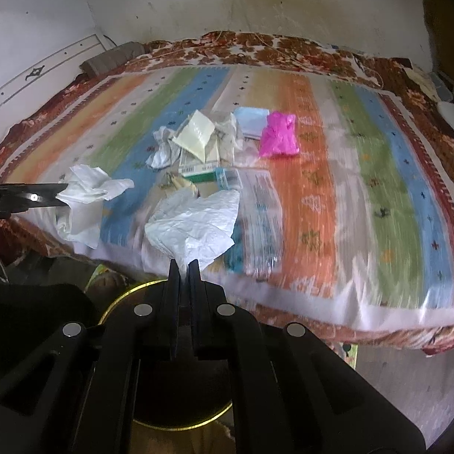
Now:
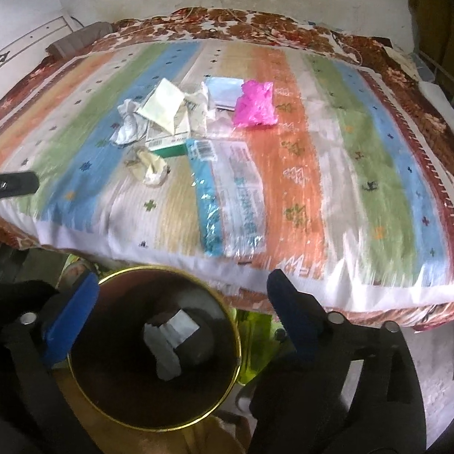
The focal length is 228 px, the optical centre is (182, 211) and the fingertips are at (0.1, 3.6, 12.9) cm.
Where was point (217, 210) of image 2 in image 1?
[240, 233]
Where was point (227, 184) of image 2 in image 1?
[250, 211]
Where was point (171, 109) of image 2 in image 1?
[203, 140]
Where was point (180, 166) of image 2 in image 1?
[209, 191]
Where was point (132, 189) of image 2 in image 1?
[165, 210]
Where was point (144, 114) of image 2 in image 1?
[179, 143]
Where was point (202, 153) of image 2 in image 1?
[229, 181]
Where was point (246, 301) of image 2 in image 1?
[262, 317]
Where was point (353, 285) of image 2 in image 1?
[360, 305]
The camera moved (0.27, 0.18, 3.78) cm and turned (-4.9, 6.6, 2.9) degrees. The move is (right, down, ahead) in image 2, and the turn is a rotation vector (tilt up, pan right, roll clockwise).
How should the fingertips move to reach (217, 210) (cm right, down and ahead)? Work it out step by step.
Match in image 1: (240, 233)
Lens distortion: small
With the camera's turn undone = (240, 233) rotated by (4.9, -6.6, -2.9) degrees = (213, 211)
Shift in x = 213 - 217 = -4 px, too small to triangulate
Depth ~ 26.7 cm
Right of the camera = (x - centre x) * depth / focal length = (217 - 182) * 26.7 / 228 = 4.1 cm
Down from the camera = (y - centre y) * depth / focal length = (210 - 211) * 26.7 / 228 = -0.1 cm
From the fingertips = (right, down, depth) - fingertips = (4.1, -0.1, 26.7) - (0.1, 3.6, 12.9) = (4.0, -3.7, 13.8) cm
Between the fingers? no
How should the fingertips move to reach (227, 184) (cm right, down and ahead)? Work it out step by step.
Match in image 1: (250, 211)
Lens distortion: small
With the camera's turn undone = (250, 211) rotated by (4.9, -6.6, -2.9) degrees = (222, 189)
Shift in x = 222 - 227 = -5 px, too small to triangulate
Depth ~ 28.1 cm
Right of the camera = (x - centre x) * depth / focal length = (227 - 182) * 28.1 / 228 = 5.5 cm
Down from the camera = (y - centre y) * depth / focal length = (184 - 211) * 28.1 / 228 = -3.3 cm
From the fingertips = (right, down, depth) - fingertips = (5.5, -3.3, 28.1) - (0.1, 3.6, 12.9) = (5.4, -6.9, 15.2) cm
Between the fingers? no
